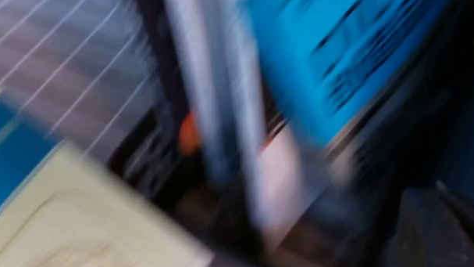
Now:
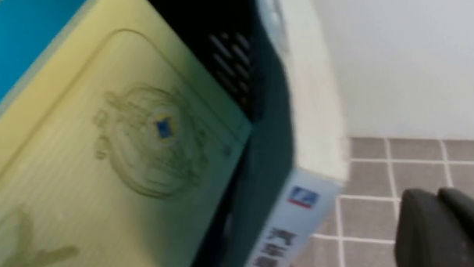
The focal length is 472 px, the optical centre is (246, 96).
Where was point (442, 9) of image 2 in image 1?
out of view
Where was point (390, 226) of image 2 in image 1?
out of view
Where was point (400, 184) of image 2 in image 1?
out of view
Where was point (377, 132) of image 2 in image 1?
out of view
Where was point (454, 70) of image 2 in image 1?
out of view
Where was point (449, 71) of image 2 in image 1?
out of view
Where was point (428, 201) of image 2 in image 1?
on the gripper
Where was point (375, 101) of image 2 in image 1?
out of view
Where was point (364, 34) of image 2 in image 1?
out of view
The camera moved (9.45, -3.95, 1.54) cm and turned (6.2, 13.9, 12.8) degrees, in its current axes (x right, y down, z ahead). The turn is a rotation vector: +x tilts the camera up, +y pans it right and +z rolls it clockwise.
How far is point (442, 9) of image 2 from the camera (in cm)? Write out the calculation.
Same point in image 1: out of view, so can't triangulate
Estimated depth ≈ 35.3 cm
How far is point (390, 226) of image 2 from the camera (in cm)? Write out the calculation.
Same point in image 1: out of view, so can't triangulate
Estimated depth ≈ 39.5 cm
